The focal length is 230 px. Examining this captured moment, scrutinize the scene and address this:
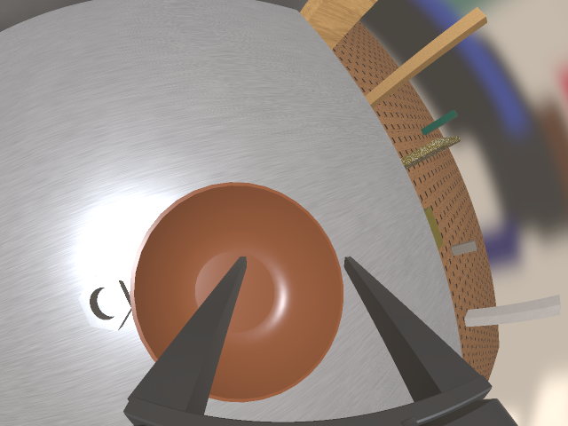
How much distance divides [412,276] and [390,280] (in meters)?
0.064

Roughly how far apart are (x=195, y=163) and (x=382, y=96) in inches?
55.19

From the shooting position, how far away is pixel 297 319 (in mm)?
197

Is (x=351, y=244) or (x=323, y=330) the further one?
(x=351, y=244)

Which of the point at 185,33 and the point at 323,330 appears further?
the point at 185,33

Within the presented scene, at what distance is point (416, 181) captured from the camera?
2185 mm

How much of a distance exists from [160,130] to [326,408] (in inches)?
13.91

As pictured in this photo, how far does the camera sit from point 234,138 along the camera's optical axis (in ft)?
0.791

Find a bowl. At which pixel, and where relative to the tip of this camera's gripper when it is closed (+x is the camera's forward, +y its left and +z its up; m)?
[272, 294], offset (0.062, 0.019, -0.045)

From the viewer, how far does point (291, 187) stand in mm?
257

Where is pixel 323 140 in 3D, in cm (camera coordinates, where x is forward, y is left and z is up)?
(30.8, -5.5, 10.1)

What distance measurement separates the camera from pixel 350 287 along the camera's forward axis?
10.09 inches

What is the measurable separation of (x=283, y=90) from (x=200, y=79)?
0.122 metres

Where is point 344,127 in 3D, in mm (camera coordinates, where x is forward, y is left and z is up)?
(344, -98, 138)

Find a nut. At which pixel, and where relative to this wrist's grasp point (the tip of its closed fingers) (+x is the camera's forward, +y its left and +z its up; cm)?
[93, 308], offset (-2.2, 15.2, -4.1)

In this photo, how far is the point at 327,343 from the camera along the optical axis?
0.566 feet

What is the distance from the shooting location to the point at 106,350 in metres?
0.125

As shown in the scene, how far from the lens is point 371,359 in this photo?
0.789 ft

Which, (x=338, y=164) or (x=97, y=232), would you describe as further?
(x=338, y=164)
